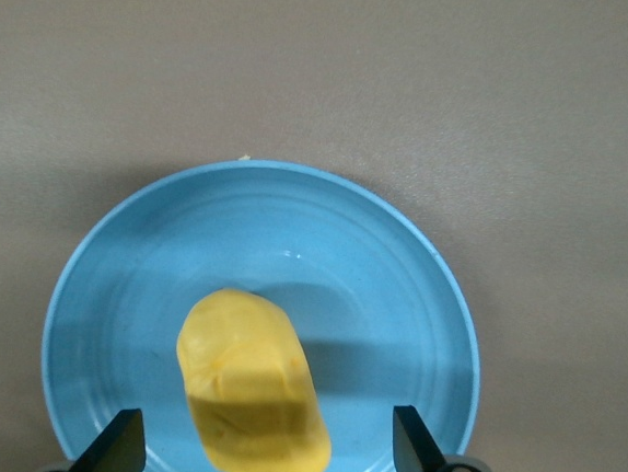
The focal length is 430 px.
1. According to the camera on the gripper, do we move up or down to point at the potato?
up
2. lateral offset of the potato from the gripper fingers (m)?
left: 0.005
